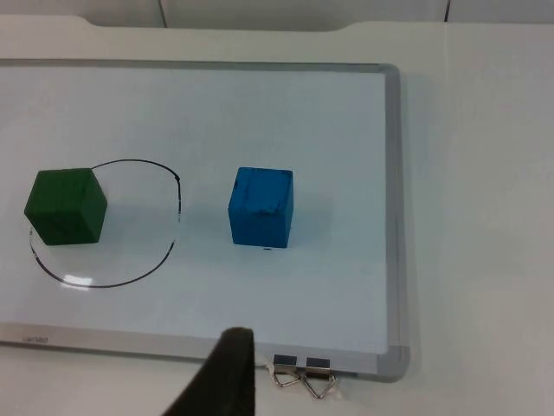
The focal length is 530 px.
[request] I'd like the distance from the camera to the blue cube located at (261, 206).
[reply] 0.429 m
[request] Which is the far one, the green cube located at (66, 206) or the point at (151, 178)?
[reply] the point at (151, 178)
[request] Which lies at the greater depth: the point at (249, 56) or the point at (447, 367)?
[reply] the point at (249, 56)
